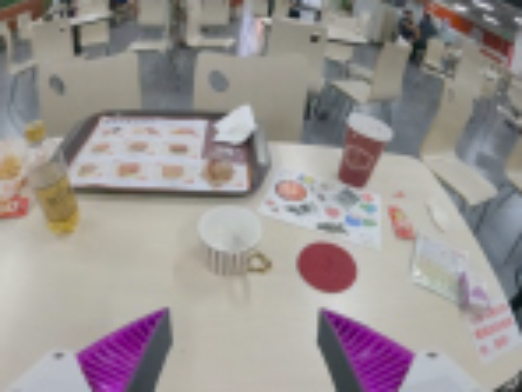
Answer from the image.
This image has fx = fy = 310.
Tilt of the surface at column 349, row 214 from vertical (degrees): 88
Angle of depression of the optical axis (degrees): 40
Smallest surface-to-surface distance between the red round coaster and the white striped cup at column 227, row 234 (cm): 4.1
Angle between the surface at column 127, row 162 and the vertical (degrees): 89
